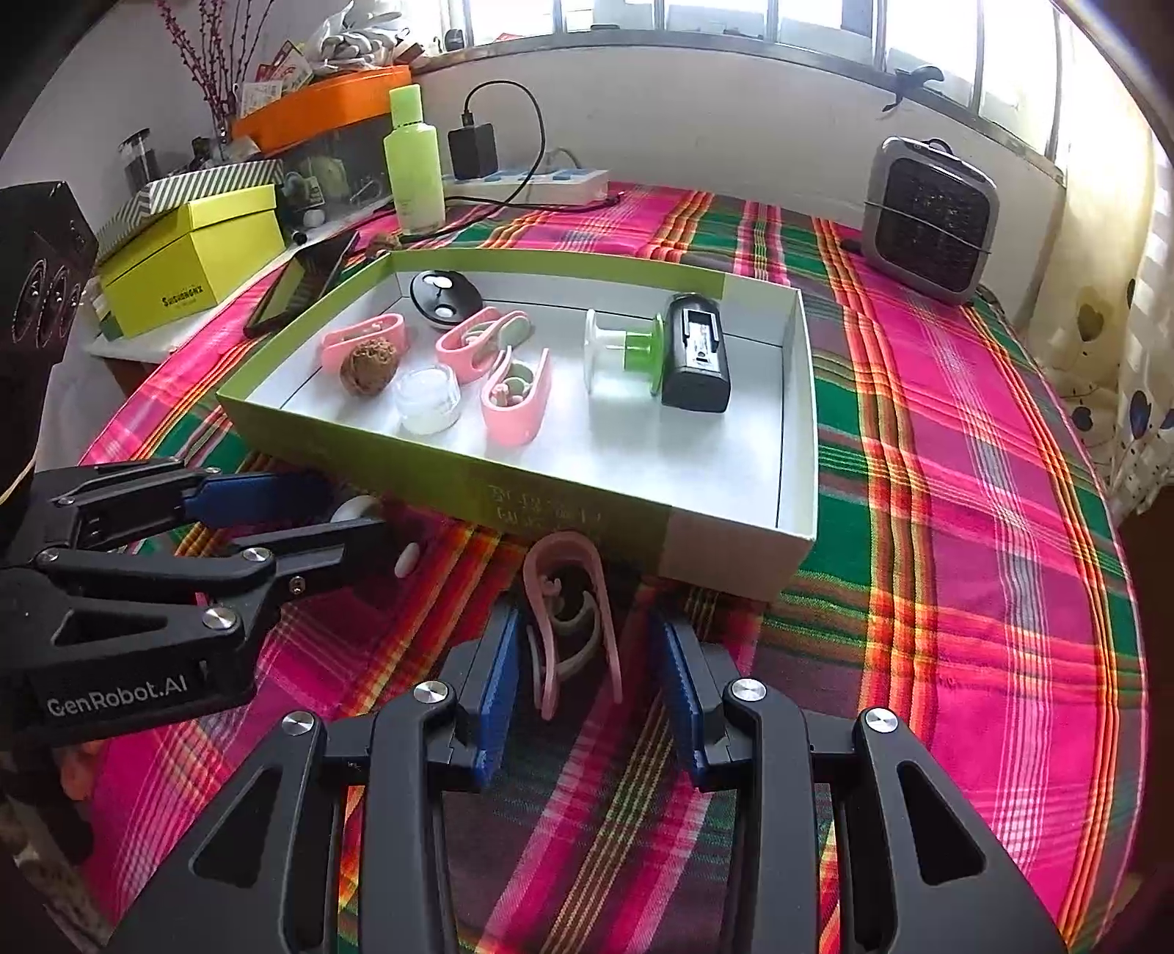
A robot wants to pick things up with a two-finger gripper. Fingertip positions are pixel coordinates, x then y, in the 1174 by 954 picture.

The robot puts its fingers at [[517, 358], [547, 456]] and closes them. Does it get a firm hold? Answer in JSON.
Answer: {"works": true}

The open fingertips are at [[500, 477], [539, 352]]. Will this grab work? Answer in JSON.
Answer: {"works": true}

